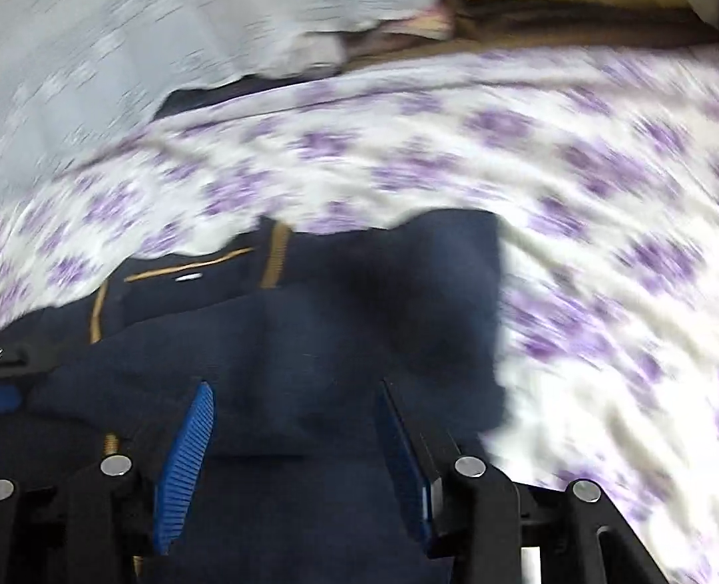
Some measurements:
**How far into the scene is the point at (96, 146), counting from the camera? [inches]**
20.7

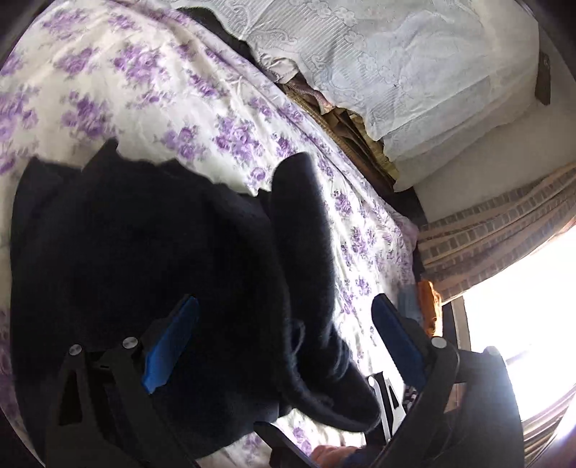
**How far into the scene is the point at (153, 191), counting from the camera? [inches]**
5.3

